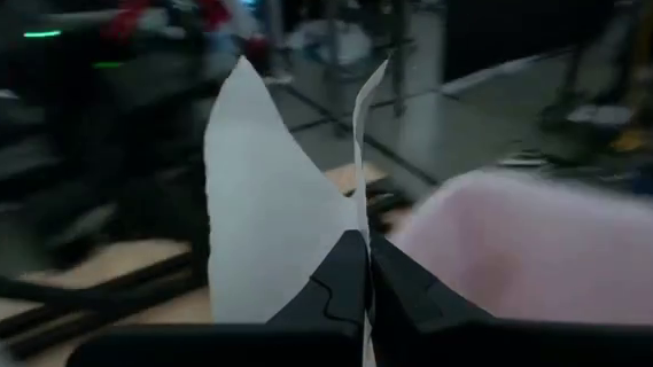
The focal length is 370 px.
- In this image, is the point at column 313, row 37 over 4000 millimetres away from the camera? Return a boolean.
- false
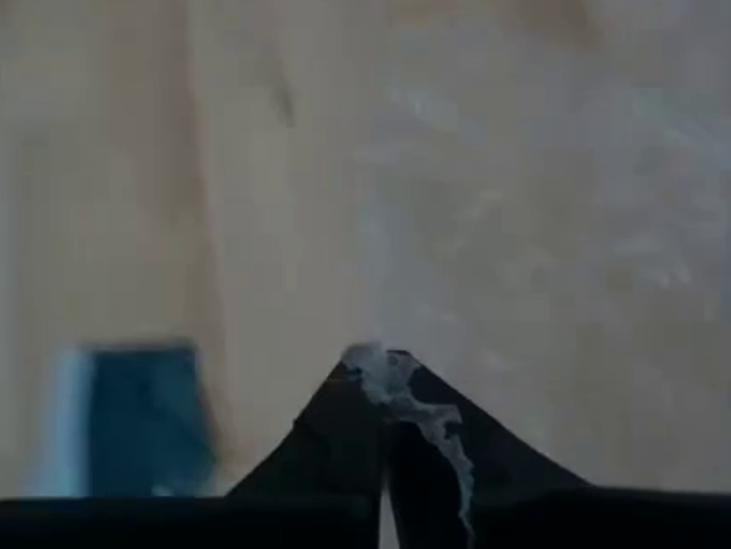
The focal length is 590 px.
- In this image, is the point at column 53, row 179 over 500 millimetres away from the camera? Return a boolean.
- false
